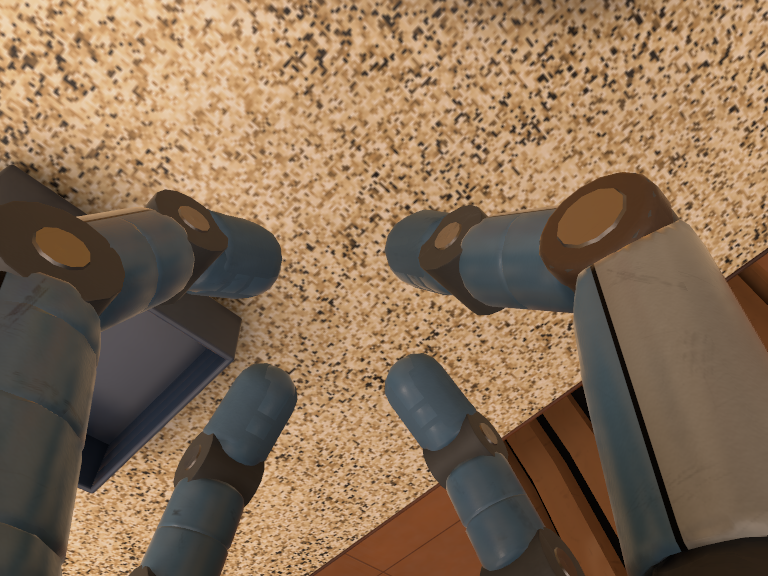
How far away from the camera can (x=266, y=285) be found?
0.490 feet

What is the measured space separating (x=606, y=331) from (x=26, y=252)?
8.5 centimetres

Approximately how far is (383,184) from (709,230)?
0.203 meters

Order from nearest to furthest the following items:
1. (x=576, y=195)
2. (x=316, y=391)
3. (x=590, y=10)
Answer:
1. (x=576, y=195)
2. (x=590, y=10)
3. (x=316, y=391)

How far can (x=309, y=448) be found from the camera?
390 mm

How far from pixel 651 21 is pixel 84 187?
0.961 ft

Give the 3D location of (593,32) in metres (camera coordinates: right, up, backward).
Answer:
(0.102, 0.124, -0.264)

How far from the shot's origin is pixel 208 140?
270mm

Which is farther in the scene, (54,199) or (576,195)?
(54,199)

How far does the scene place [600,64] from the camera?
27.2 cm

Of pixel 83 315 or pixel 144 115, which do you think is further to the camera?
pixel 144 115

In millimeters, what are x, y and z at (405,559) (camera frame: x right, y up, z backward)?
(69, -873, -1745)

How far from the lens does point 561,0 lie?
25.5 centimetres

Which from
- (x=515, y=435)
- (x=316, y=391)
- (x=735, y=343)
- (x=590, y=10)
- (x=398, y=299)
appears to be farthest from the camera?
(x=515, y=435)

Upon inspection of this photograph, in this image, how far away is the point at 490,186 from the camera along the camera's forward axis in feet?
0.983

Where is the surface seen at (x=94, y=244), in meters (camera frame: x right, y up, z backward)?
(-0.049, 0.007, -0.093)

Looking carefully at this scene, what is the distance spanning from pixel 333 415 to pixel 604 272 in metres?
0.315

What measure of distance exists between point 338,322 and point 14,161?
18.7 centimetres

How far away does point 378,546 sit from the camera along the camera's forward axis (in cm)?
169.3

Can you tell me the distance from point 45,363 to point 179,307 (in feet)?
0.746

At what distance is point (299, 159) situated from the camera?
0.919 feet

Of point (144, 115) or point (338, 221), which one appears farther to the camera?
point (338, 221)

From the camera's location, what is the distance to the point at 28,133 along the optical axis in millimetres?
259
